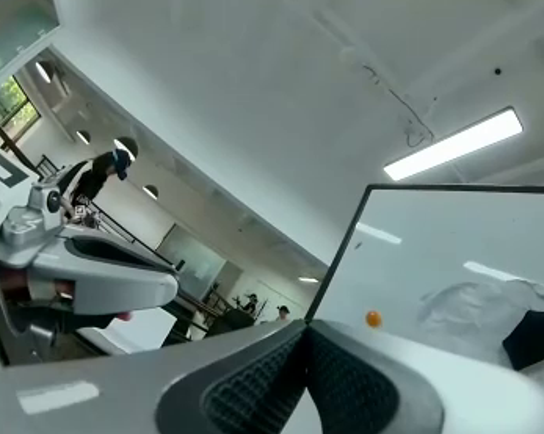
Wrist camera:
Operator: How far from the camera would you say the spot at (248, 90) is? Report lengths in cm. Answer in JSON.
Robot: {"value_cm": 318.4}
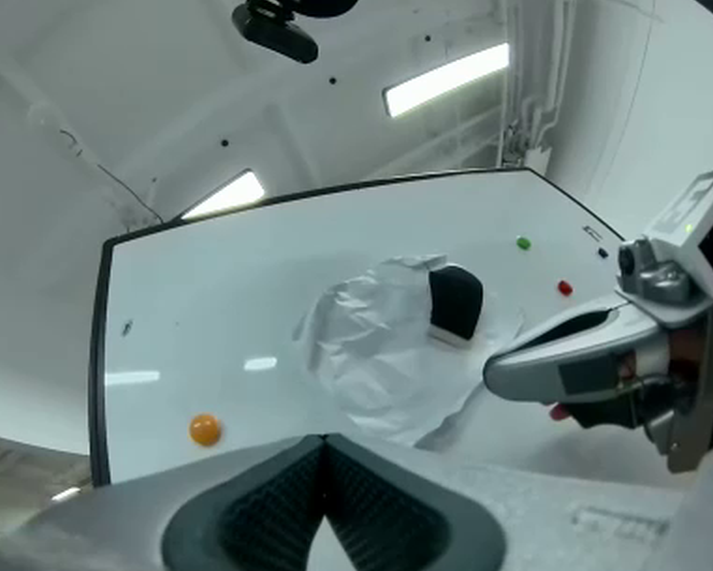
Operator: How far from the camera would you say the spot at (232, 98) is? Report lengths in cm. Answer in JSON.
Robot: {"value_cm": 186.3}
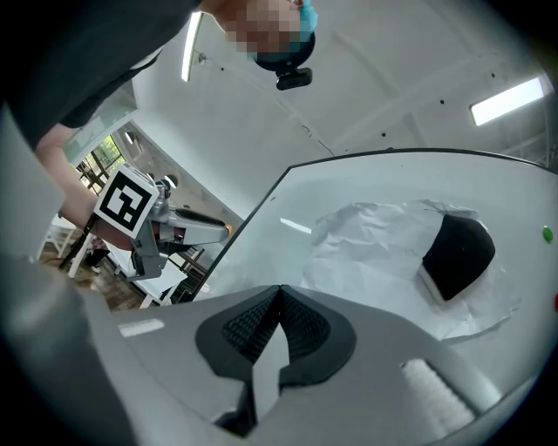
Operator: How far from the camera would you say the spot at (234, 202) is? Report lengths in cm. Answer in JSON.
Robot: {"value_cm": 333.0}
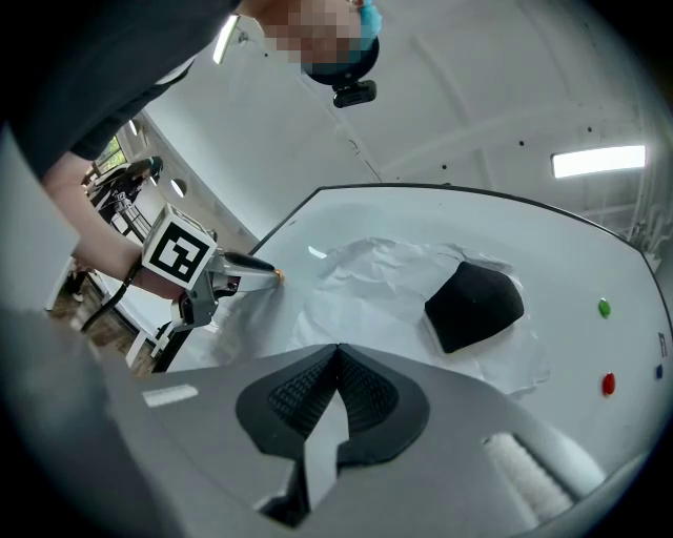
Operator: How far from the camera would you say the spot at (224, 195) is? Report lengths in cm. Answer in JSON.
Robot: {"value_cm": 254.7}
